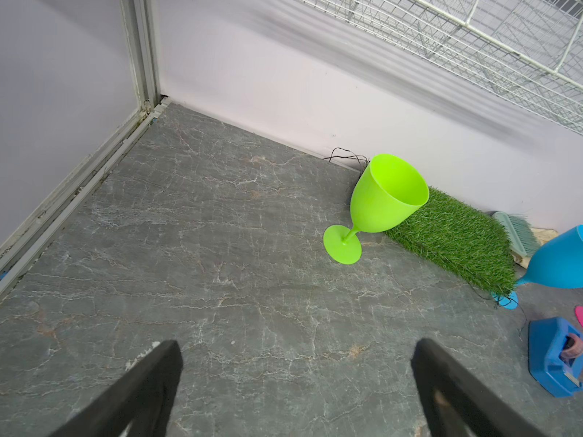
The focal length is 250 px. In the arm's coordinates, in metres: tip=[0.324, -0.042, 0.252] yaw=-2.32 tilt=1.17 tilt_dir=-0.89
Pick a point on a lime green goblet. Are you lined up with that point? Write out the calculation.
Lime green goblet: pixel (386, 195)
Spot straight below the gripper: (223, 401)
Error right in the image: about 0.140 m
Error up in the image: about 0.178 m
Image right, in the arm's axes = (cos(yaw), sin(yaw)) = (cos(-2.32), sin(-2.32)) = (-0.681, -0.732)
Image up, in the arm's axes = (-sin(yaw), cos(yaw)) = (0.732, -0.681)
Move = error right * image right + error up * image up = 0.140 * (-0.681, -0.732) + 0.178 * (0.732, -0.681) = (0.035, -0.224) m
Goal = tip + move = (0.324, -0.042) + (0.035, -0.224) = (0.359, -0.266) m
Distance to move = sqrt(0.035^2 + (-0.224)^2) = 0.227 m
Lined up (within 0.02 m)? 0.227 >= 0.02, so no
